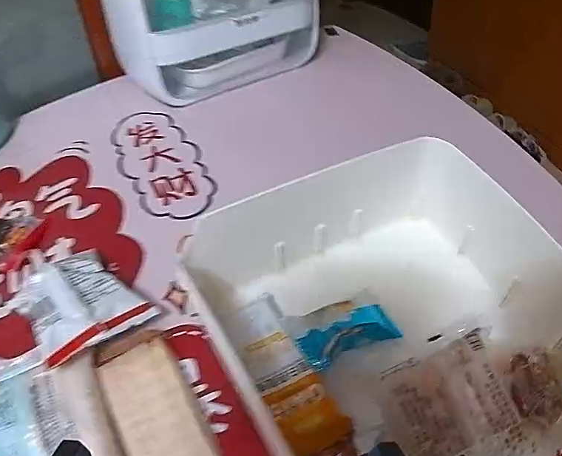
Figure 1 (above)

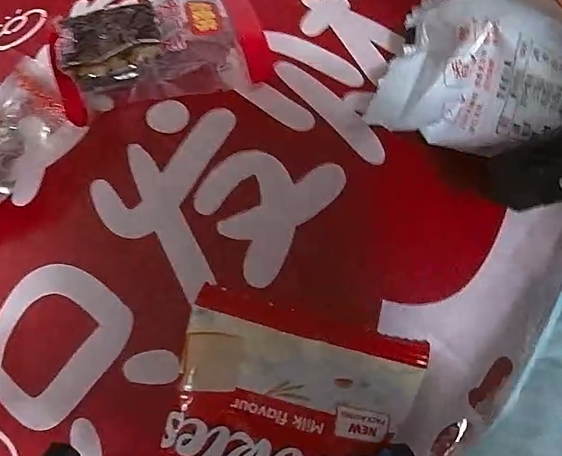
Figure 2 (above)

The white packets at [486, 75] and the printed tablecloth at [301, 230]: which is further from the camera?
printed tablecloth

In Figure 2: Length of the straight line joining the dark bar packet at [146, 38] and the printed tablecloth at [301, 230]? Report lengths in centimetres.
10

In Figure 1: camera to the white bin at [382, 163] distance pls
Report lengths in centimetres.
36

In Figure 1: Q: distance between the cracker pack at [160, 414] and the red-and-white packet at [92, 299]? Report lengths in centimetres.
10

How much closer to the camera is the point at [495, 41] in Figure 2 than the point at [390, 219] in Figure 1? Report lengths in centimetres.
29

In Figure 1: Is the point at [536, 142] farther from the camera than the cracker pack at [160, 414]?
Yes

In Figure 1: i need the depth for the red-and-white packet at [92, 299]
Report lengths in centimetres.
32

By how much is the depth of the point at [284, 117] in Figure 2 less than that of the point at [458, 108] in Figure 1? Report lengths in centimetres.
41

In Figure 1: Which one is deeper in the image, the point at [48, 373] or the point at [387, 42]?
point at [387, 42]

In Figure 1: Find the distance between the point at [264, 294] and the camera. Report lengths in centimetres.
36

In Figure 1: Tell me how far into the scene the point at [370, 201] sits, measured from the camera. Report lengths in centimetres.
38

